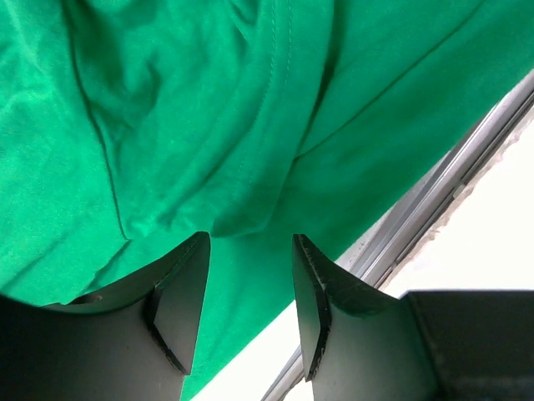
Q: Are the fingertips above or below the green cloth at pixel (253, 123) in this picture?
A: below
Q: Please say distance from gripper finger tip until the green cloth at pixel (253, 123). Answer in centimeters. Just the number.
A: 5.2
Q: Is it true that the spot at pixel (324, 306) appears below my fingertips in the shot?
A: yes
